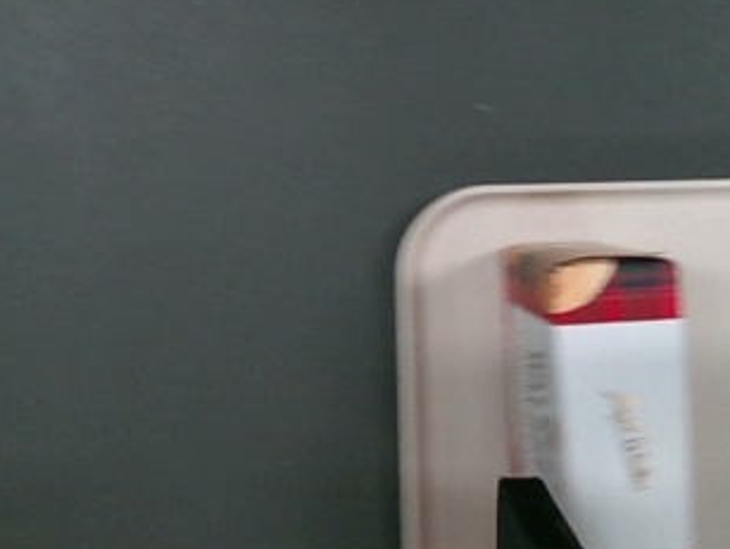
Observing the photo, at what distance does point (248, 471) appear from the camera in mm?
381

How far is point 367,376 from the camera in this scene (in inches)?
14.91

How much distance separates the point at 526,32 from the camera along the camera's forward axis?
1.213 feet

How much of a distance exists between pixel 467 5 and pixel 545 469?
180 mm

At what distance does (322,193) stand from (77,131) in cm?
10.2

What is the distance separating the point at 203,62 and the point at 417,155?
0.094 meters

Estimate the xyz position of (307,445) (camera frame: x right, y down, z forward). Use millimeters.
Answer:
(-24, 69, 381)

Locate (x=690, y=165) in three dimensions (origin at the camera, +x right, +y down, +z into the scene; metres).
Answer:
(0.130, -0.044, 0.378)

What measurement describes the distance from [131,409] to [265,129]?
4.96 inches

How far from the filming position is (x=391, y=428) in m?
0.381

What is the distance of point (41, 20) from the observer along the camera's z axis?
357 millimetres

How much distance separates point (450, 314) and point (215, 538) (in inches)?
5.21

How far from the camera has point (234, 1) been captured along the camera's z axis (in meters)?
0.362

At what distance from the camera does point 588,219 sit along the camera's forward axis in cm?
37.4

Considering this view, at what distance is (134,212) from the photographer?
367 mm

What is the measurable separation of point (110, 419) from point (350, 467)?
99 millimetres

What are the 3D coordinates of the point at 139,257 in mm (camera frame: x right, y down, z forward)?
(-92, -7, 369)

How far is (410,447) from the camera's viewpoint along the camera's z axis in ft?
1.243
